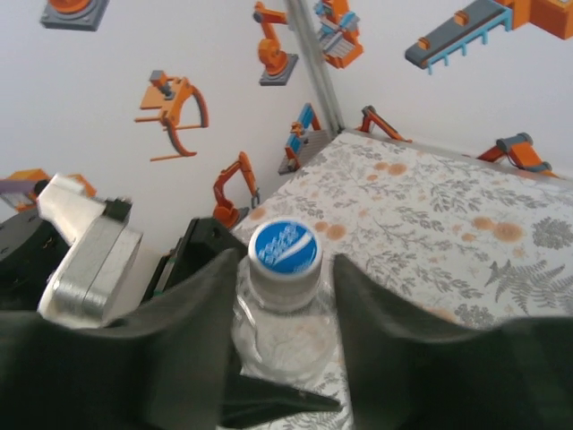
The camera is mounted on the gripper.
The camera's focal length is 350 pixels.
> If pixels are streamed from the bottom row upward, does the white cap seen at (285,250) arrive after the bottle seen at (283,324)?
Yes
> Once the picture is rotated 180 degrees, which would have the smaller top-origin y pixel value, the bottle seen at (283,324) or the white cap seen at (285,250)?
The bottle
